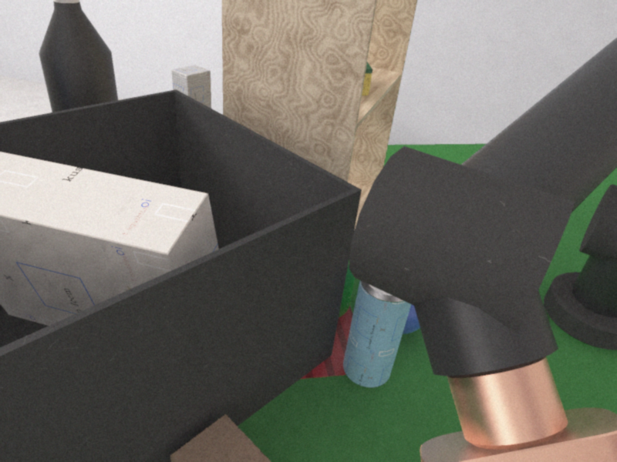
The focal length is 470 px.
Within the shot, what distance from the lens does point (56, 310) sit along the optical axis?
0.43 meters

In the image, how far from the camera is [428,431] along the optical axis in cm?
47.3

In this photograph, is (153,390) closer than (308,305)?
Yes

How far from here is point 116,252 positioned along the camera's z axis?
1.083 ft

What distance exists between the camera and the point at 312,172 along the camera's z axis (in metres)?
0.45

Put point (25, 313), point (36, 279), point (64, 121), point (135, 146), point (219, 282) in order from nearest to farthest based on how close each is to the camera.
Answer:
point (219, 282) → point (36, 279) → point (25, 313) → point (64, 121) → point (135, 146)

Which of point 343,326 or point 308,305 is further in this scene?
point 343,326

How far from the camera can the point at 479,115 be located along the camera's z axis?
260.9 cm

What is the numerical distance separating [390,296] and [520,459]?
0.21 m

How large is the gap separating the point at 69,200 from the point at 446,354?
28.4cm

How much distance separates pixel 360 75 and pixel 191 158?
0.24 meters

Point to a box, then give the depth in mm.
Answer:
(89, 236), 325 mm

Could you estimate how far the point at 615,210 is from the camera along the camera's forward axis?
1.738 feet

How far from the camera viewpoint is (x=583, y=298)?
0.60 m

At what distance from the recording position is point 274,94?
1.829ft

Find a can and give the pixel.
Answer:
[374,336]

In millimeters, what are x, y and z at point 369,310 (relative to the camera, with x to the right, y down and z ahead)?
(58, 76, 447)

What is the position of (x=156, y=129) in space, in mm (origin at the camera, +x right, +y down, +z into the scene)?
(-187, -125, 580)

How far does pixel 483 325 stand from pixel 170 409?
25.0 cm
